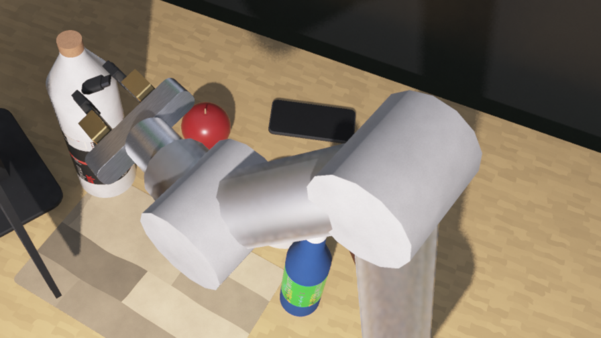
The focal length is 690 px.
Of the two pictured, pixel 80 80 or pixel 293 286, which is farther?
pixel 293 286

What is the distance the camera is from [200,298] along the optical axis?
3.260 ft

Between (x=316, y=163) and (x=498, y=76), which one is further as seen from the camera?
(x=498, y=76)

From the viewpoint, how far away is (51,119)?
1134mm

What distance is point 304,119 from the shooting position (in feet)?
3.839

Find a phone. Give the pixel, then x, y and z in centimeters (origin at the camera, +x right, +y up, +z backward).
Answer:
[311,121], at (1.9, 8.1, -116.9)

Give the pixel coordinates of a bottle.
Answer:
(304,275)

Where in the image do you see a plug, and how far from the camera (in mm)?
(96, 84), 723 mm

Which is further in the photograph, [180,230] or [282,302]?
[282,302]

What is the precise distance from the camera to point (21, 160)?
1.077 metres

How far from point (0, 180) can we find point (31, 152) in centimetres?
6.6

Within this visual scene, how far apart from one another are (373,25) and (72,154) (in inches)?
23.48

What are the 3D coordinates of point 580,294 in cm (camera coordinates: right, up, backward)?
(42.9, -19.2, -105.2)

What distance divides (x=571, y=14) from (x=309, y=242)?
1.980 ft

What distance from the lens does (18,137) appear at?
43.25 inches

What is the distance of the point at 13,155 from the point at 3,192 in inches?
18.31

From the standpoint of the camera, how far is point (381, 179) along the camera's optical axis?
0.438 metres

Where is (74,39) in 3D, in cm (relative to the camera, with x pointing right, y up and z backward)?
(-27.3, 15.6, -82.6)

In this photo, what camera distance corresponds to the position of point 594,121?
1262 millimetres

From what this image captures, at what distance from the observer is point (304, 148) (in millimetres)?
1149
